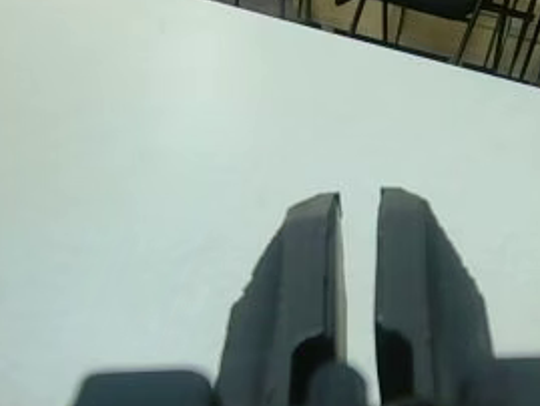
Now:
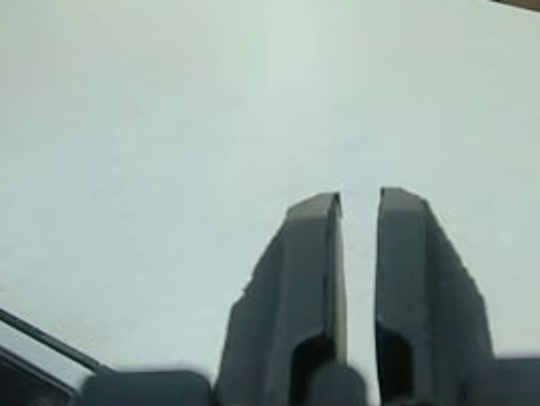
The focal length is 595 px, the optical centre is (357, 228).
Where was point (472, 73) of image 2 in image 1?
[374, 123]
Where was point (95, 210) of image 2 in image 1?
[4, 283]
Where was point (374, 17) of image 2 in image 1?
[280, 65]
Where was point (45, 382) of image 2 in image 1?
out of view
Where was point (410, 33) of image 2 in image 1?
[315, 82]
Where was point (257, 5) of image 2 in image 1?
[163, 53]
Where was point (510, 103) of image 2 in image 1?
[410, 153]
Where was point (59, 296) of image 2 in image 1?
out of view
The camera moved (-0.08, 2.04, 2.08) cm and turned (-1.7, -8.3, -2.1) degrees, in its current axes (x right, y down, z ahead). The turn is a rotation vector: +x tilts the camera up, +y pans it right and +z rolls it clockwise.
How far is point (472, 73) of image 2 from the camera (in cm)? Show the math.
Same point in image 1: (374, 123)
Lens distortion: small
Without the rotation = (374, 123) rotated by (1.7, 8.3, 2.1) degrees = (466, 105)
Parallax in y = 105 - 73 = 32 px
Pixels from centre = 105 - 228 = -123 px
Depth = (focal length * move down - pixels from centre * move ahead) / parallax = (595 * 2.04 - (-123) * 2.08) / 32 = (1213.8 - (-255.84)) / 32 = 1469.64 / 32 = 45.9 cm
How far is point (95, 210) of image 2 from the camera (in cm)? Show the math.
Same point in image 1: (4, 283)
Lens distortion: small
Without the rotation = (4, 283) rotated by (1.7, 8.3, 2.1) degrees = (111, 251)
Parallax in y = 251 - 210 = 41 px
Pixels from centre = 251 - 228 = 23 px
Depth = (focal length * move down - pixels from centre * move ahead) / parallax = (595 * 2.04 - 23 * 2.08) / 41 = (1213.8 - 47.84) / 41 = 1165.96 / 41 = 28.4 cm
